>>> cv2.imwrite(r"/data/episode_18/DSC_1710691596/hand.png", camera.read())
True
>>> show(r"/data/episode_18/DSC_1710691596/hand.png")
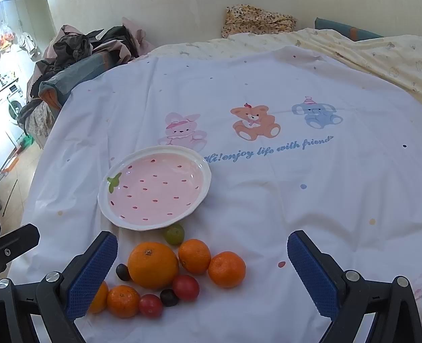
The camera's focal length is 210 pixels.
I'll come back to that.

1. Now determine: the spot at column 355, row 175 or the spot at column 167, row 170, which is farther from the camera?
The spot at column 167, row 170
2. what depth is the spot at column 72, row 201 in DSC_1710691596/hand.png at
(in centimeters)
Roughly 31.9cm
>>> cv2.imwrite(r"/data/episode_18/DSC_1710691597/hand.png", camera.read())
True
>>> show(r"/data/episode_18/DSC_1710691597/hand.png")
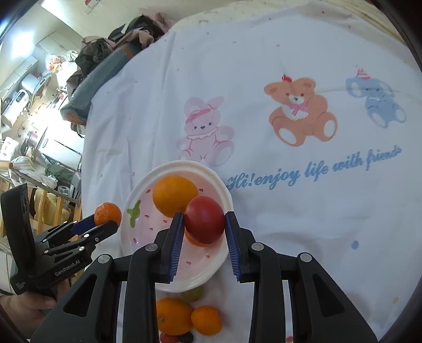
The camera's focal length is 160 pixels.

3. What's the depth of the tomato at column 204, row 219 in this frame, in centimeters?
Roughly 10.8cm
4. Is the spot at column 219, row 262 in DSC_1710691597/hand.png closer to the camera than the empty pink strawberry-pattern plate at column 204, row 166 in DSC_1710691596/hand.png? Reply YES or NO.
YES
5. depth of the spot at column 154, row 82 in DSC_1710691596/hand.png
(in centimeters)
Roughly 64.5cm
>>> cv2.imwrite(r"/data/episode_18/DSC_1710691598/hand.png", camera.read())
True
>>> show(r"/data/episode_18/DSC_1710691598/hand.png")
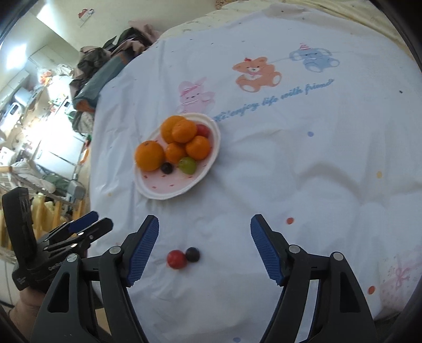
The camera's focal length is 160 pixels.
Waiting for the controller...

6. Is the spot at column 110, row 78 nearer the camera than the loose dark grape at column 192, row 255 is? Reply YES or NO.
NO
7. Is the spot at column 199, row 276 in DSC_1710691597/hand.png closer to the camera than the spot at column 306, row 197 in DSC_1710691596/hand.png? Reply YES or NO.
YES
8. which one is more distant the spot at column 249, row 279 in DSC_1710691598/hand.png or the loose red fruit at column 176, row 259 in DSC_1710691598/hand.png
The loose red fruit at column 176, row 259 in DSC_1710691598/hand.png
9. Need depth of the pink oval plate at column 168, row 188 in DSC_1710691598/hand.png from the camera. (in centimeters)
Roughly 29.3cm
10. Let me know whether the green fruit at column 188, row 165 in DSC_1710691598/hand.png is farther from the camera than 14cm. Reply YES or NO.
YES
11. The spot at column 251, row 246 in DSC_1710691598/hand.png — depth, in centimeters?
Roughly 19.1cm
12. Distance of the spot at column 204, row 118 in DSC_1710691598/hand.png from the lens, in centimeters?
Roughly 31.0cm
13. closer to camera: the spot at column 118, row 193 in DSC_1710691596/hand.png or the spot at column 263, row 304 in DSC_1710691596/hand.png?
The spot at column 263, row 304 in DSC_1710691596/hand.png
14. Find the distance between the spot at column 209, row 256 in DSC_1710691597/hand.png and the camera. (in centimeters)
Roughly 19.1cm
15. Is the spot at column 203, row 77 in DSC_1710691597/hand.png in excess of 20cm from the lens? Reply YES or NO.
YES
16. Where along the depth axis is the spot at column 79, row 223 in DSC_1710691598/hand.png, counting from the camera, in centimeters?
Roughly 19.1cm
